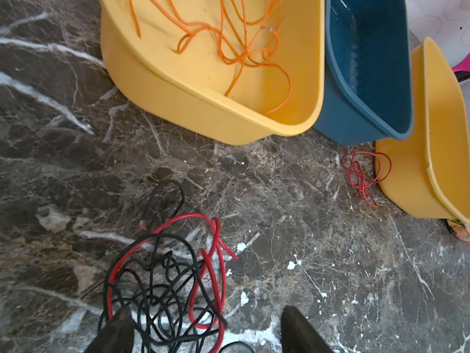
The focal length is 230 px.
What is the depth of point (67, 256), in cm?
13.8
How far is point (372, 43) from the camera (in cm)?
33.0
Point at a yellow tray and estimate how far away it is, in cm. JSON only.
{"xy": [429, 184], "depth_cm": 28.0}
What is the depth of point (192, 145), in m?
0.191
